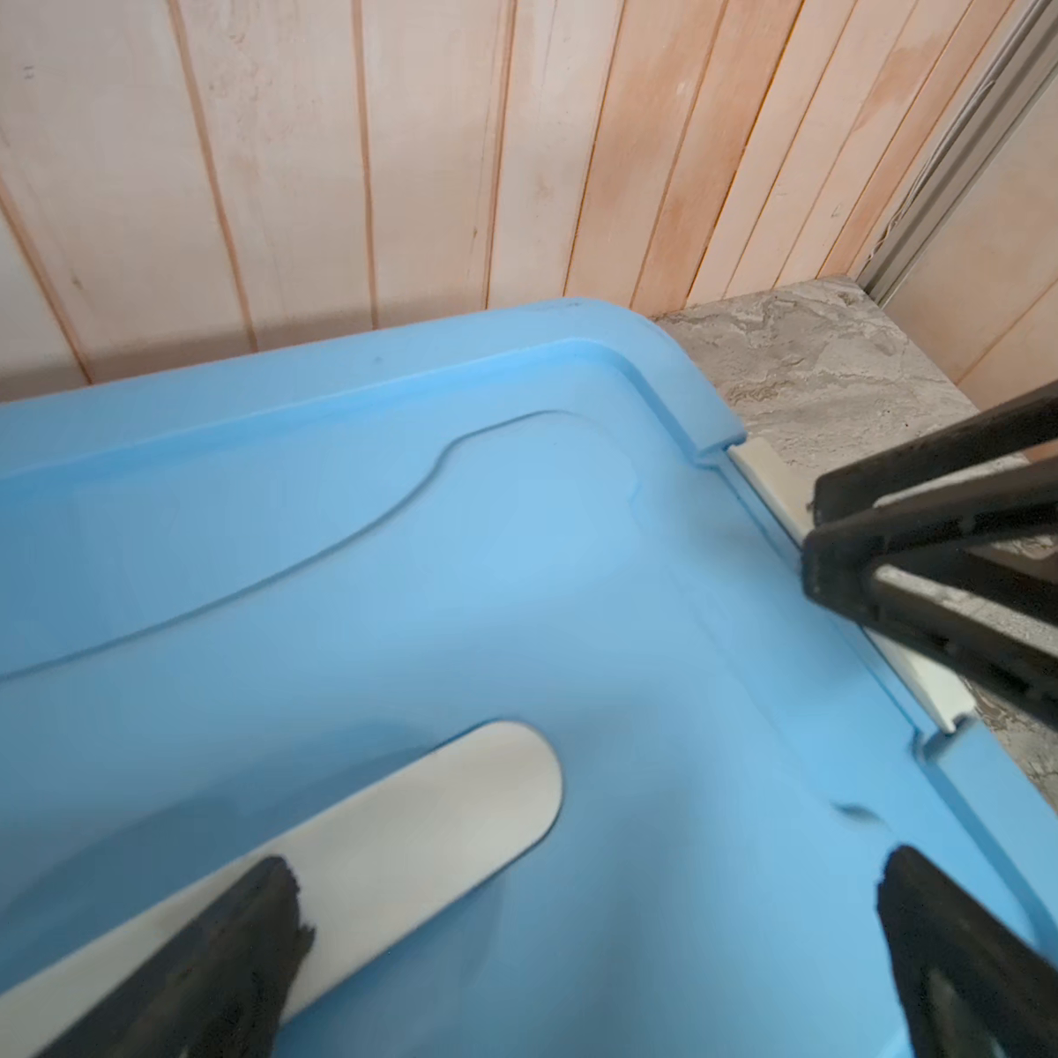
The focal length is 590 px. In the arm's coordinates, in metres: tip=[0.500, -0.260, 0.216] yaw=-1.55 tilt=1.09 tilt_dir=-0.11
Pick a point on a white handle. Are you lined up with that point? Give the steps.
White handle: at (434, 816)
Spot straight below the gripper: (552, 905)
Error right in the picture ~ -0.024 m
Error up in the picture ~ 0.012 m
Picture right, in the arm's axes = (cos(yaw), sin(yaw)) = (cos(-1.55), sin(-1.55)) = (0.021, -1.000)
Picture up, in the arm's axes = (-sin(yaw), cos(yaw)) = (1.000, 0.021)
Move = error right * picture right + error up * picture up = -0.024 * (0.021, -1.000) + 0.012 * (1.000, 0.021) = (0.011, 0.024) m
Goal = tip + move = (0.500, -0.260) + (0.011, 0.024) = (0.511, -0.236) m
Distance to move = sqrt(0.011**2 + 0.024**2) = 0.026 m
Lined up (within 0.02 m)? 0.026 >= 0.02, so no
